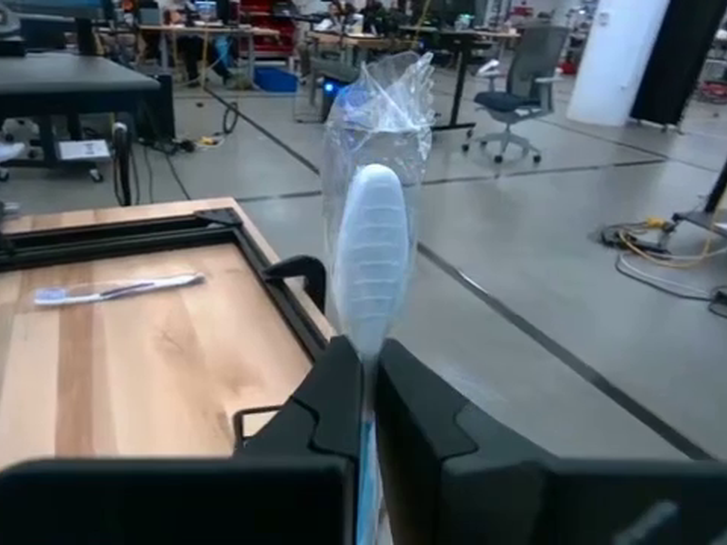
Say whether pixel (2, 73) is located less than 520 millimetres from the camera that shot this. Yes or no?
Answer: No.
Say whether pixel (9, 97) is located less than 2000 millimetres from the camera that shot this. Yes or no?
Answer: Yes.
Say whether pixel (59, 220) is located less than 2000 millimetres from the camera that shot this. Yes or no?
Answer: Yes.
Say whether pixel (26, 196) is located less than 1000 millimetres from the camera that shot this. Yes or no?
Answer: No.
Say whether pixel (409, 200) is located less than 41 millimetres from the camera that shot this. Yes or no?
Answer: No.
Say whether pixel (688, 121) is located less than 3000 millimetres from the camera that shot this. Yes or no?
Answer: No.
